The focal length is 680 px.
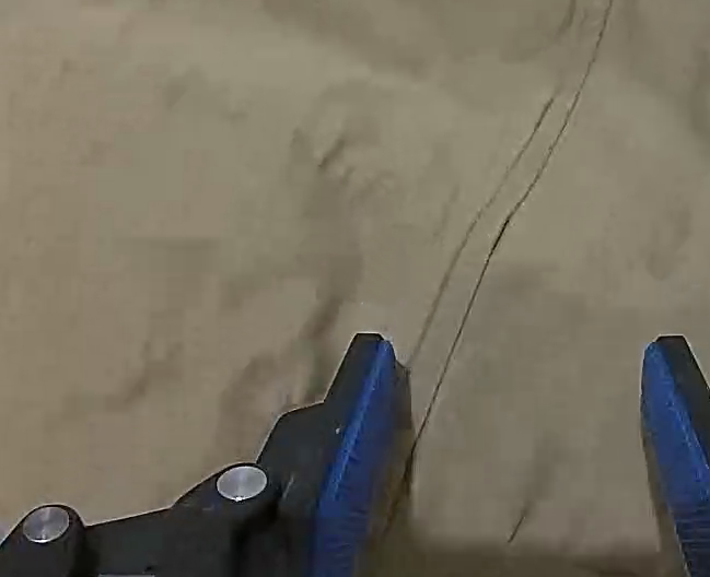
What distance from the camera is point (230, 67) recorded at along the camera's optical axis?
0.579 ft

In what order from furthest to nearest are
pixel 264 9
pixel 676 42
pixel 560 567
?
pixel 264 9, pixel 676 42, pixel 560 567

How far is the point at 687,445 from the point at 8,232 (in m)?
0.164

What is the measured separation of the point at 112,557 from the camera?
0.078 metres

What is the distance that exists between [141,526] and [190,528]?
1.1cm

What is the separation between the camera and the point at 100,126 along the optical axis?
0.172 meters

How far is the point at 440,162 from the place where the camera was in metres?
0.164

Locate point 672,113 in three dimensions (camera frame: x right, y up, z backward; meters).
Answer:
(0.085, 0.047, -0.163)

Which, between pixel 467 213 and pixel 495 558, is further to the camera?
pixel 467 213

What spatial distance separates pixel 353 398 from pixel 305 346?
1.73 inches

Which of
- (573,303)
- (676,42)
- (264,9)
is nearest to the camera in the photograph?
(573,303)

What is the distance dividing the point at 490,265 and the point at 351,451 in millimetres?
72

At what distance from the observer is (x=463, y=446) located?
0.134 m

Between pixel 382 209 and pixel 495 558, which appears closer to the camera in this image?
pixel 495 558

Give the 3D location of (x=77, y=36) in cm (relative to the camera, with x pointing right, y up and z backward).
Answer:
(-9.0, 7.2, -18.7)

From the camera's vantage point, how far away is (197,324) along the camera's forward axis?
148 mm

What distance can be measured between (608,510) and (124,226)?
4.96 inches

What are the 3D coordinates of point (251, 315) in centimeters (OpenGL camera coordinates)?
(-2.3, -0.6, -14.8)

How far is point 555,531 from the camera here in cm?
12.4

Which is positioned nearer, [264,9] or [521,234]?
[521,234]

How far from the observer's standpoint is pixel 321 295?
149 mm

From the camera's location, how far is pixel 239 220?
0.514ft

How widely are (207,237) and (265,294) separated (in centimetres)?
2.0
